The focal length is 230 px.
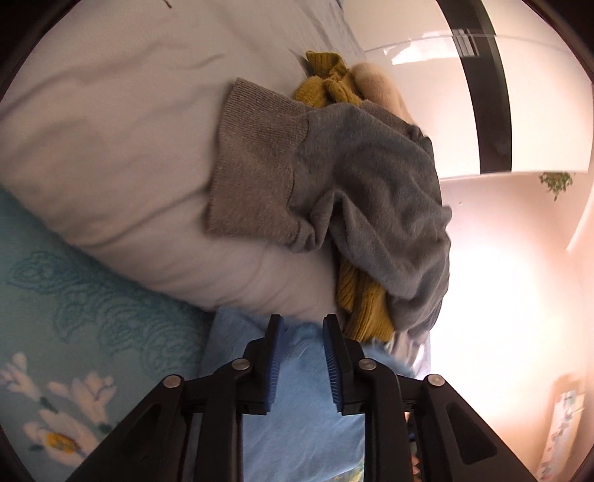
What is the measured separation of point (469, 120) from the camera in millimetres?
875

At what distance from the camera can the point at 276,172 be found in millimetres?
117

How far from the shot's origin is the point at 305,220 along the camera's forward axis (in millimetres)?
132

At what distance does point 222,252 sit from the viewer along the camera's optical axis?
0.336ft

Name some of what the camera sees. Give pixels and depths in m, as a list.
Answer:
- grey sweater (371, 193): 0.149 m

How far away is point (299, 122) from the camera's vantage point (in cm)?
12.3

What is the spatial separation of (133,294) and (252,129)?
0.364ft

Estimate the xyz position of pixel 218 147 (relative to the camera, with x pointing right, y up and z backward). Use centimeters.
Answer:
(-3.9, 5.4, -9.6)

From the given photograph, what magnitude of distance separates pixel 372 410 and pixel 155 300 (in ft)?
0.393

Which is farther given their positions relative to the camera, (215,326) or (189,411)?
(215,326)

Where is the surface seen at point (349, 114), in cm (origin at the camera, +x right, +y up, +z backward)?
(3.4, 10.1, -13.2)

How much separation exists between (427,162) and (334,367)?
0.557 feet

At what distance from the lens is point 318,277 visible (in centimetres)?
16.5

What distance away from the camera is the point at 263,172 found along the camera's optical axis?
0.112 metres

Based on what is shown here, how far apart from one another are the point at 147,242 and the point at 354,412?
0.100 meters

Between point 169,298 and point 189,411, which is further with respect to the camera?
point 169,298

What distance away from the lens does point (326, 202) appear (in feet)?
0.442
